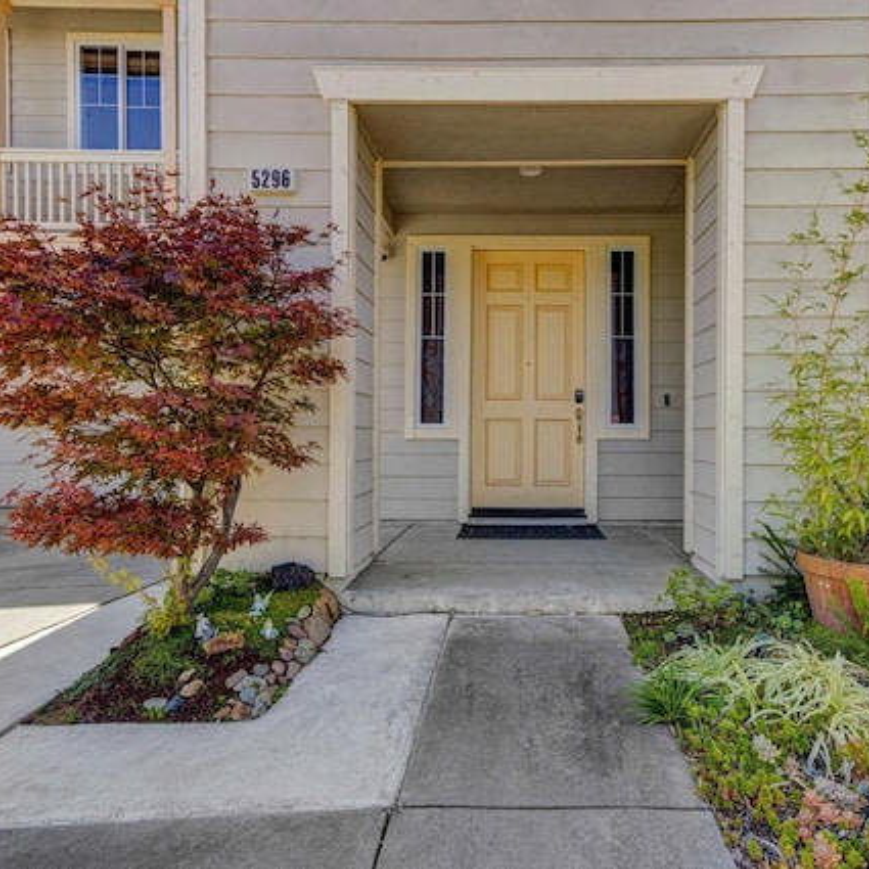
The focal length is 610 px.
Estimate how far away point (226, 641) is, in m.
2.547
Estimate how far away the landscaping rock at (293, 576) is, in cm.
304.6
